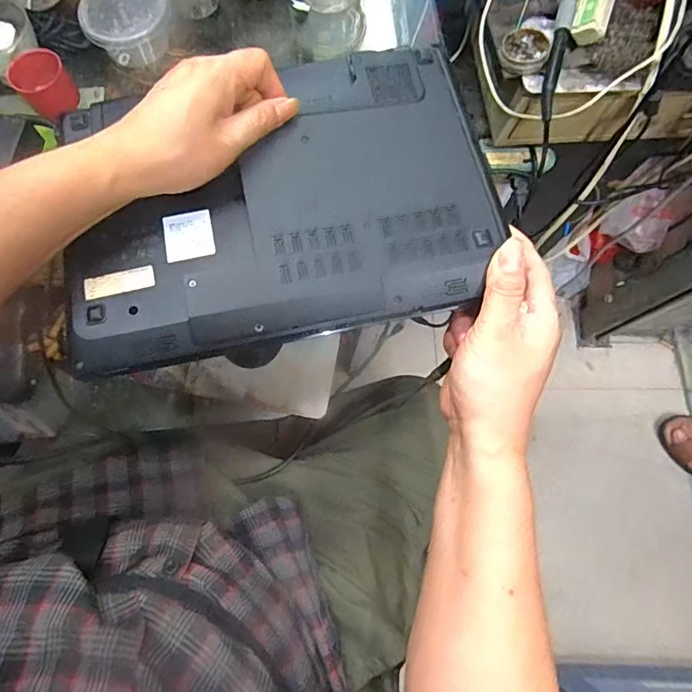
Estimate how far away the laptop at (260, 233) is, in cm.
37.1
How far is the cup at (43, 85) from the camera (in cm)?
42.1
